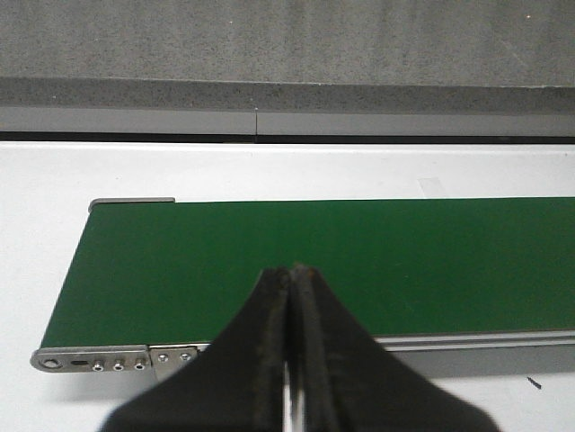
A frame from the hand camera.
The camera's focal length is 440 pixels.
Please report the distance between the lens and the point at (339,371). 0.071 m.
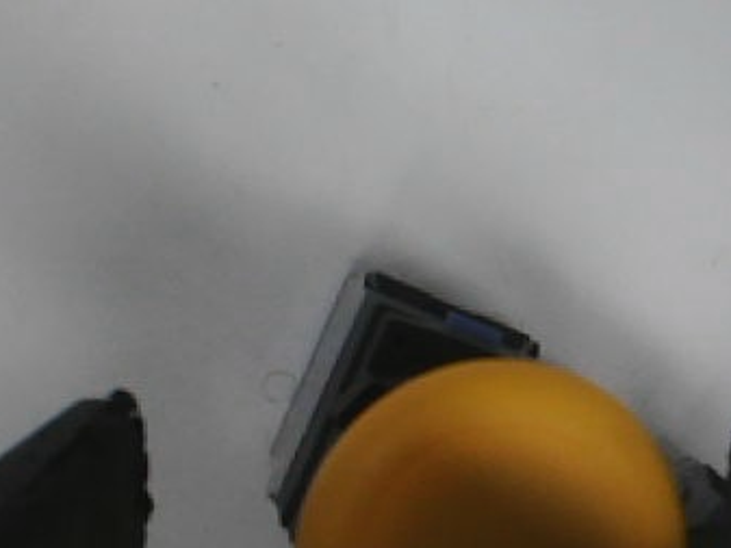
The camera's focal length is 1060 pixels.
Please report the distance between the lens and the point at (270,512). 0.176 m.
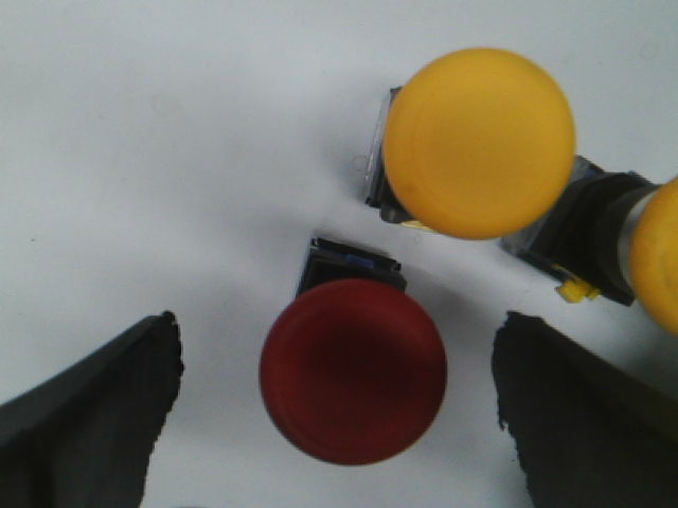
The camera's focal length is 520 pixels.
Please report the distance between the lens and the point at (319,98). 0.174 m.
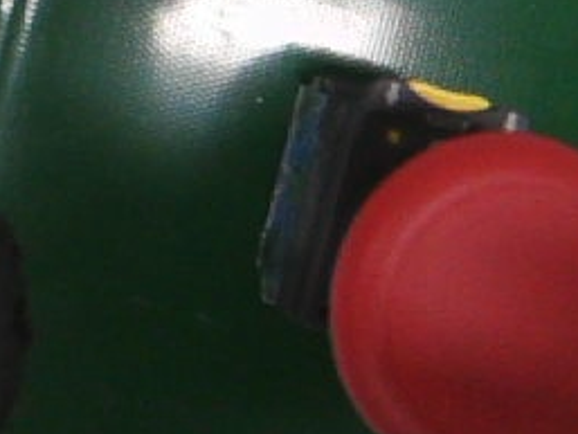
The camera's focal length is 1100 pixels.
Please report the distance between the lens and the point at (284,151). 0.183 m.
